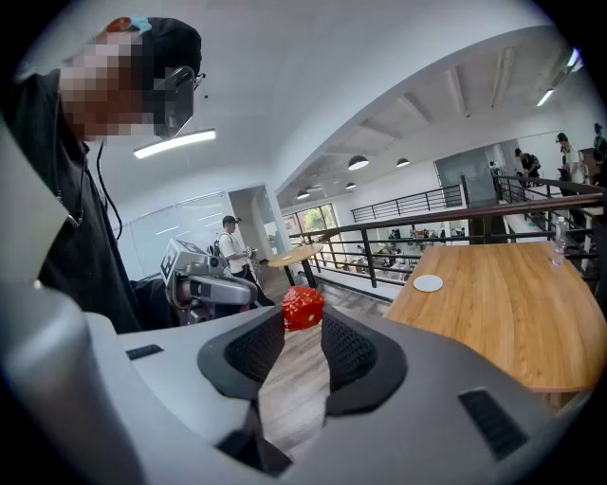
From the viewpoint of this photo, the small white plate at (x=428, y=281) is 0.6 metres away.
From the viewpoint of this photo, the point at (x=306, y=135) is 1.6 metres away.
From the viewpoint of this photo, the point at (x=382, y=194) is 5.8 metres away.
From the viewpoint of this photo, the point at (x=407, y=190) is 4.8 metres away.
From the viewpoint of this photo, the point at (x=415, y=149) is 3.8 metres away.
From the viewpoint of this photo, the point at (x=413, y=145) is 3.7 metres away.
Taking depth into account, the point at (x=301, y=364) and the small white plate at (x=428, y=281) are 1.2 metres apart.
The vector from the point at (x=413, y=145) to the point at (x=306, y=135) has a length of 4.7 metres.
